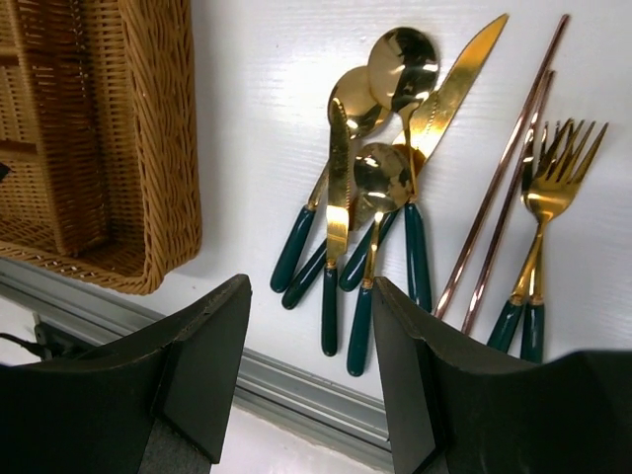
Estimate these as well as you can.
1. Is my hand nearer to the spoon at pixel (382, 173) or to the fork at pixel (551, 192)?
The spoon.
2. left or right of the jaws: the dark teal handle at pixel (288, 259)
Left.
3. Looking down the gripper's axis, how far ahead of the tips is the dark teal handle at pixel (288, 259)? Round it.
10 cm.
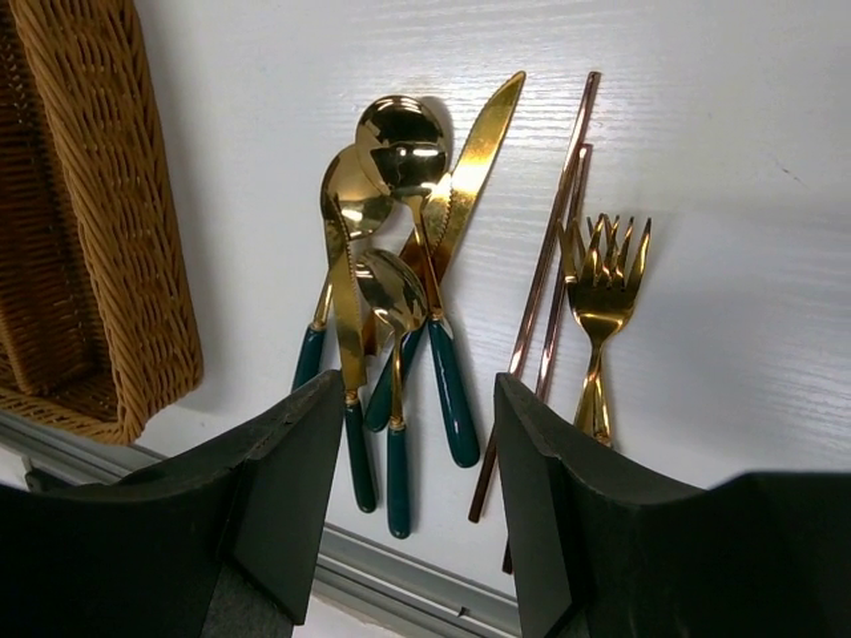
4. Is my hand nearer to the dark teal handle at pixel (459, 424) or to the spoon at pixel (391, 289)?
The spoon.
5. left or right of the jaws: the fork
Right.
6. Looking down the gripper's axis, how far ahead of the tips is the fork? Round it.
6 cm.
